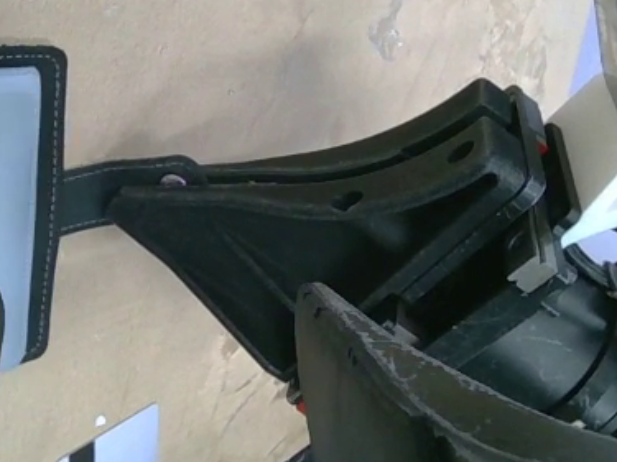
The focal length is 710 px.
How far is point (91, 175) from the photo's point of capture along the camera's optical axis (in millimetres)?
223

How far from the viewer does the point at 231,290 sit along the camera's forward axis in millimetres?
227

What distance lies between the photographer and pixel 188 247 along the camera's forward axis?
0.737 ft

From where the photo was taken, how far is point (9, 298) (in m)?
0.210

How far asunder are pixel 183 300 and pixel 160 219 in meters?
0.079

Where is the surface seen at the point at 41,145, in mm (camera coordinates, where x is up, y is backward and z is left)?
(26, -203, 81)

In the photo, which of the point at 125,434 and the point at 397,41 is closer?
the point at 125,434

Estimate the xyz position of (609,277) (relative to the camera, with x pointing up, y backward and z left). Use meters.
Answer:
(-0.012, -0.218, -0.083)

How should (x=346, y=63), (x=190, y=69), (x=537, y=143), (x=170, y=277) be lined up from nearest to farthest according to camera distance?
(x=537, y=143)
(x=190, y=69)
(x=170, y=277)
(x=346, y=63)

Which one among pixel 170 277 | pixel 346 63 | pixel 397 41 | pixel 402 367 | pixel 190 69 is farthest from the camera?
pixel 397 41

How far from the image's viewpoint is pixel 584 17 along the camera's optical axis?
2.074ft

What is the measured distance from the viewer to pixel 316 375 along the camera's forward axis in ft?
0.428

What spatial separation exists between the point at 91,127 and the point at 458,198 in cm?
11.5

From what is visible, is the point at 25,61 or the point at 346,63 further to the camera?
the point at 346,63

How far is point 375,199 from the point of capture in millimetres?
195

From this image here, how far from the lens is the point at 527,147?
0.194m

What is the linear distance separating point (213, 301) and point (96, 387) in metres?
0.072

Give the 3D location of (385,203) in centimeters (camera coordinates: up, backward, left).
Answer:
(0.8, -19.2, -1.9)

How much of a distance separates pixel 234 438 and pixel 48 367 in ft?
0.483

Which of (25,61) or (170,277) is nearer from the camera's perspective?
(25,61)

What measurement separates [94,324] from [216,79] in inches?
4.04

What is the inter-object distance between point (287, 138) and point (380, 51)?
0.081 meters

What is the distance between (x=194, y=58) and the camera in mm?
251
